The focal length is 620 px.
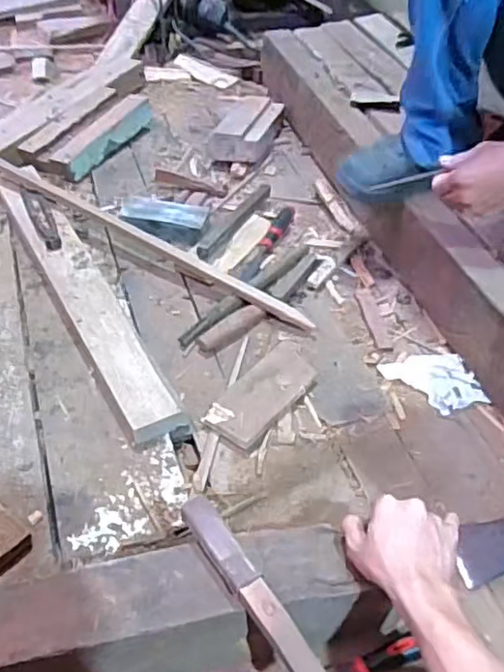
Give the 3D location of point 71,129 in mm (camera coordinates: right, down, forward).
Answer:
(-418, -466, 1482)

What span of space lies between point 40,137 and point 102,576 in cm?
117.1

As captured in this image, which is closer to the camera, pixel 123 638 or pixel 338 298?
pixel 123 638

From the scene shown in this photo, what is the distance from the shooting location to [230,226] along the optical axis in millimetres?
1253

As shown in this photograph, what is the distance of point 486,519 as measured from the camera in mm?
803

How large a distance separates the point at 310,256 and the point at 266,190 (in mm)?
205

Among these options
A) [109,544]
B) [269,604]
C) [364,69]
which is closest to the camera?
[269,604]

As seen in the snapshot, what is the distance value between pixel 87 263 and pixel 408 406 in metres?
0.616

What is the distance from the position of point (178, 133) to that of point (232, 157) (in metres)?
0.244

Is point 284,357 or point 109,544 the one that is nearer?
point 109,544

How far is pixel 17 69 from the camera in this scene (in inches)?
72.19

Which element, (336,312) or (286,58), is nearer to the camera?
(336,312)

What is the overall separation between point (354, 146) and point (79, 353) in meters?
0.721

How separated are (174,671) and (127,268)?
0.757 meters

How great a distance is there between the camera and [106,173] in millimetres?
1438

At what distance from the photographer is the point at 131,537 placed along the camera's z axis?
0.770 meters

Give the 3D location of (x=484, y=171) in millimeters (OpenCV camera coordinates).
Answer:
(274, -190, 791)

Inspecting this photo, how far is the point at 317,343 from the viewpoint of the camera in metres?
1.037

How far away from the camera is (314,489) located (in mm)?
826

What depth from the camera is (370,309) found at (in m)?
1.113

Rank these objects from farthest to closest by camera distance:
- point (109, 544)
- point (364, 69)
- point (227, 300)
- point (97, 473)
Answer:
point (364, 69)
point (227, 300)
point (97, 473)
point (109, 544)

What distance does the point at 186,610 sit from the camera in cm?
55.0

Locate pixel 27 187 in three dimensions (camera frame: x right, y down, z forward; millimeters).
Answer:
(-457, -296, 1288)
